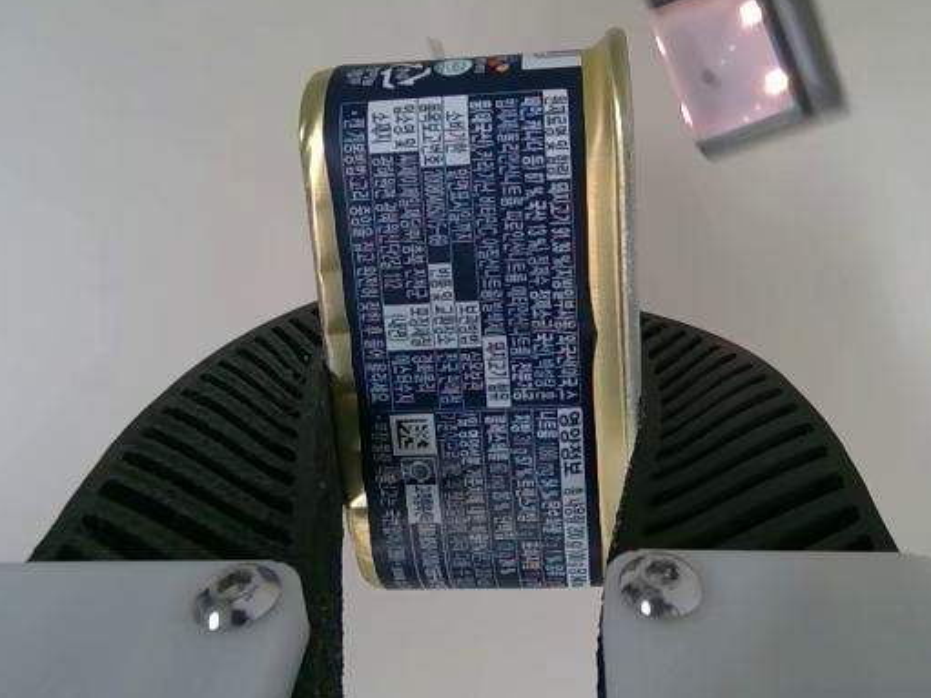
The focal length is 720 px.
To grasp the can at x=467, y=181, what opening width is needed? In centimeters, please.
Around 4.4 cm
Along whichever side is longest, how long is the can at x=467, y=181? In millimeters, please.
Around 77 mm
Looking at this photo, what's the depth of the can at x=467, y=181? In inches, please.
Around 3.8 in
